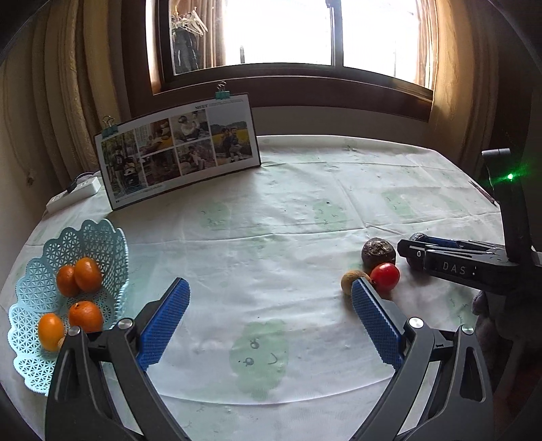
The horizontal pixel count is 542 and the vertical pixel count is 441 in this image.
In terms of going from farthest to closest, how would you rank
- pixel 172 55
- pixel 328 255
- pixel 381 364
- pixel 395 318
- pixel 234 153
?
pixel 172 55 > pixel 234 153 > pixel 328 255 > pixel 381 364 > pixel 395 318

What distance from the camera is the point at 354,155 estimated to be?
414 mm

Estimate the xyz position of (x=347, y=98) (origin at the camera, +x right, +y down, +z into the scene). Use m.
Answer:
(0.292, -0.463, 0.639)

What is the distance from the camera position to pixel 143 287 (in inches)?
7.26

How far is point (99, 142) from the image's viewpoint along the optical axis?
0.25 m

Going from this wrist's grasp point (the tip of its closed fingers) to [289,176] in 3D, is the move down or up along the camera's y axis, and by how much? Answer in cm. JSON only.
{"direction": "up", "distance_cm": 11.3}

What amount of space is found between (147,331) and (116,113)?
0.81 m

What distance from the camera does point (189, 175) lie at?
0.34 meters

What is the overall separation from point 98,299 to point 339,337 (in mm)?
250

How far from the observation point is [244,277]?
0.643ft

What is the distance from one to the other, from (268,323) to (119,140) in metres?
0.35

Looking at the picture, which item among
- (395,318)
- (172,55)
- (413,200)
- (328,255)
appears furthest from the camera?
(172,55)

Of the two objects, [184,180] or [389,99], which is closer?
[184,180]

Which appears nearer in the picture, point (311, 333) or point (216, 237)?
point (311, 333)

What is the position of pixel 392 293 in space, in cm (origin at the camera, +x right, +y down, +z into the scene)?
(12.0, 7.0, 17.0)

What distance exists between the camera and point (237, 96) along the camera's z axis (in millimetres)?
322

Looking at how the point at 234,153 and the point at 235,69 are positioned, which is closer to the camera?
the point at 234,153

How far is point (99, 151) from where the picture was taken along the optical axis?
0.26m

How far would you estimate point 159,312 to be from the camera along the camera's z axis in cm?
7.6

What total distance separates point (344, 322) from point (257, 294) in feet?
0.27

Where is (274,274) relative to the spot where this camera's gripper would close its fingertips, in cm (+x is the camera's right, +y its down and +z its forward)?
(0.5, 1.6, 6.8)

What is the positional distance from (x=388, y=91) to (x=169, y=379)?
3.234 feet

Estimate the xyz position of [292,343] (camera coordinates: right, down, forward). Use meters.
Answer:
(0.018, 0.095, 0.145)

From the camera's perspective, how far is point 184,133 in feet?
1.02

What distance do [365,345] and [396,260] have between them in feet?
0.36

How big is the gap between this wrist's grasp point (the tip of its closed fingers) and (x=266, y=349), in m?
0.07

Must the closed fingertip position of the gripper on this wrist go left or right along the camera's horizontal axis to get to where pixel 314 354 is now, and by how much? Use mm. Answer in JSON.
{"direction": "right", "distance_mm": 35}
